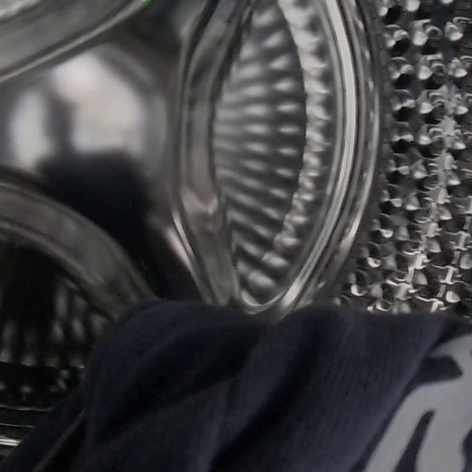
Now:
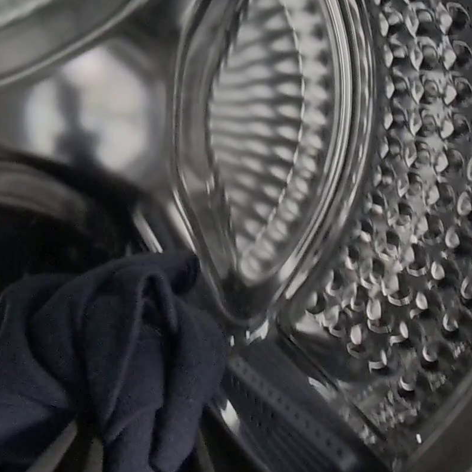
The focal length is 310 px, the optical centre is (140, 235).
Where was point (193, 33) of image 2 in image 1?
[194, 48]
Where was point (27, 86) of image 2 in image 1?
[12, 93]
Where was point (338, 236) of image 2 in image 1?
[343, 261]
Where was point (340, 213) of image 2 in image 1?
[344, 237]
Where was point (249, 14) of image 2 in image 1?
[251, 31]
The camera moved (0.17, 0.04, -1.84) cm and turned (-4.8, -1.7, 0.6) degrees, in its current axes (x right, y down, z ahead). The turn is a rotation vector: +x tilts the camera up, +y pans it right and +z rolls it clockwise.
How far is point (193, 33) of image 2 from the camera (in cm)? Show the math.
Same point in image 1: (194, 48)
Lens distortion: too large to triangulate
Depth ≈ 16.1 cm
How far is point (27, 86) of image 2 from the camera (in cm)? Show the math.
Same point in image 1: (12, 93)
Lens distortion: too large to triangulate
Depth ≈ 15.5 cm
